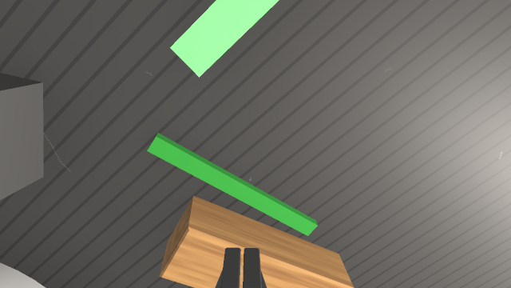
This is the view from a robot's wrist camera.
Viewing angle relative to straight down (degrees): 26 deg
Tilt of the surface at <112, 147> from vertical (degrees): 90 deg
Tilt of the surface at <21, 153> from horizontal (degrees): 73 deg
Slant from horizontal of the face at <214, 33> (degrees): 0 deg
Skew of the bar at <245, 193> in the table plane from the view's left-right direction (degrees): 35 deg
